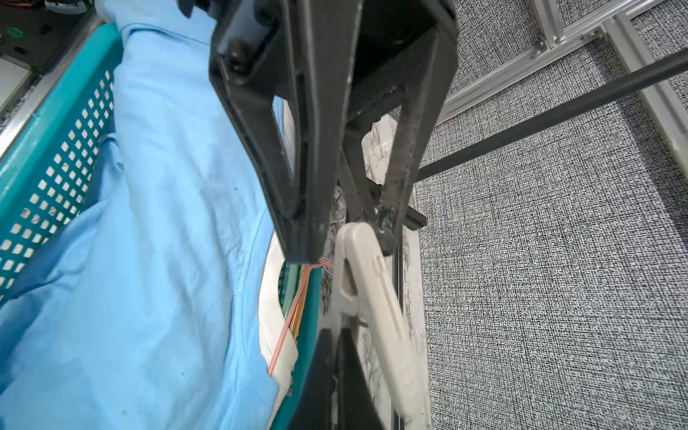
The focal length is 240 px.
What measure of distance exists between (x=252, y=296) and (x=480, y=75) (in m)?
0.785

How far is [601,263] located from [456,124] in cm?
49.1

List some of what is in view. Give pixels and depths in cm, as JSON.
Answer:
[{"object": "beige clothespin", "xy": [375, 297], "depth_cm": 7.3}, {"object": "wood-coloured strip", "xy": [297, 297], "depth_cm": 24.3}]

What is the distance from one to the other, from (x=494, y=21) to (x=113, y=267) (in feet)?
2.604

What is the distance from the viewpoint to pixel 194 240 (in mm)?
186

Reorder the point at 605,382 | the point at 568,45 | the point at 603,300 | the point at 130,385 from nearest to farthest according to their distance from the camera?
the point at 130,385, the point at 605,382, the point at 603,300, the point at 568,45

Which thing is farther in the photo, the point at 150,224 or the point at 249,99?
the point at 150,224

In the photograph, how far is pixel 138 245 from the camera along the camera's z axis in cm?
17.5

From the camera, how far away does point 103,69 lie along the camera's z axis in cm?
20.9

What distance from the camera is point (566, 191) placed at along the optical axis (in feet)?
1.668

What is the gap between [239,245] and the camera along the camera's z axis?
225mm

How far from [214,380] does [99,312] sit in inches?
3.54

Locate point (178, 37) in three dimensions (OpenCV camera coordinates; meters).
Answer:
(-0.138, -0.141, 0.211)

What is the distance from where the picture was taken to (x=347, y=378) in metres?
0.068

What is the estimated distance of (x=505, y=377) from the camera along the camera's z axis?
1.542 feet

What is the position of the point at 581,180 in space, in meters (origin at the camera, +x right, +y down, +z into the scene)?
(0.511, -0.054, 0.497)

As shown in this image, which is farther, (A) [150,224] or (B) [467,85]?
(B) [467,85]

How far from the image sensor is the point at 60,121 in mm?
179
